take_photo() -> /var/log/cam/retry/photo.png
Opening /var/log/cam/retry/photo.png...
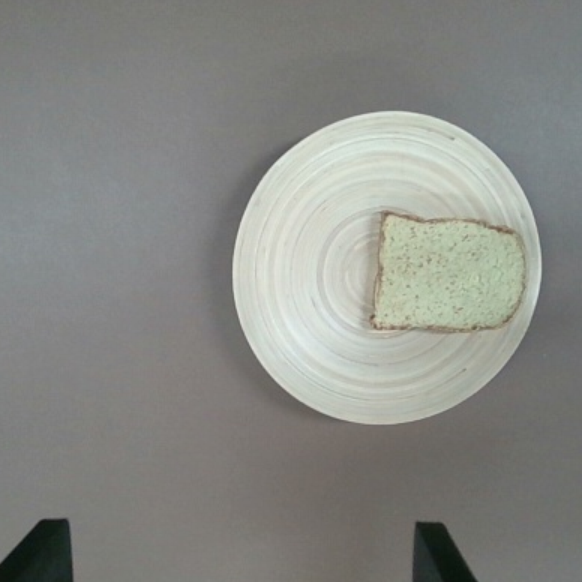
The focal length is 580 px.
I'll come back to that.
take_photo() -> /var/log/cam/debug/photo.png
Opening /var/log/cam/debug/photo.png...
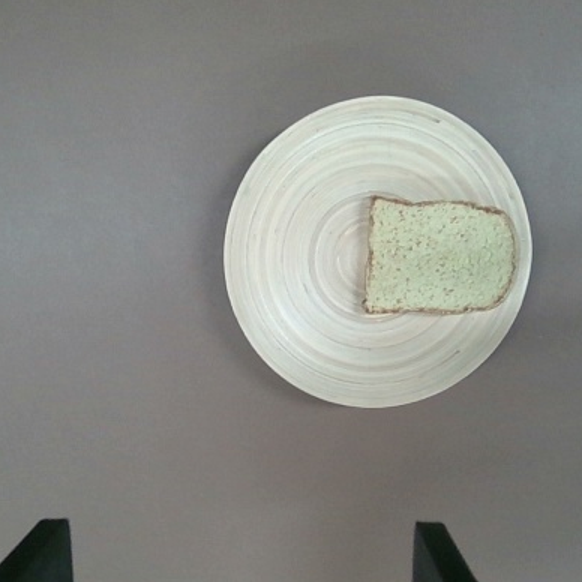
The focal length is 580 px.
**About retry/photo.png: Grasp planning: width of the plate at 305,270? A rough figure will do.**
12 in

